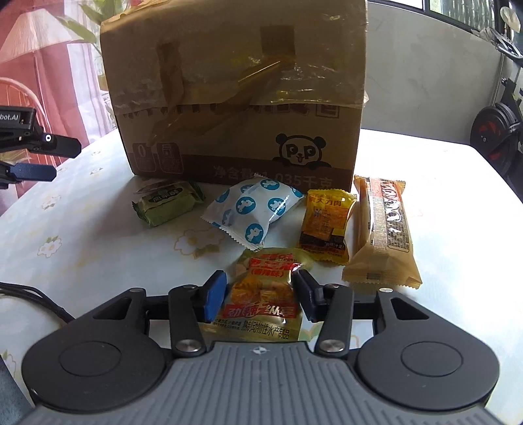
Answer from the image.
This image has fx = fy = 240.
Which side of the long tan bar is the midpoint between the long tan bar and the green packet seen at x=167, y=204, right or left? Answer: left
Sweeping the gripper from the image's right edge toward its left edge, which object does it meet first, the green packet seen at x=167, y=204 or the long tan bar? Answer: the long tan bar
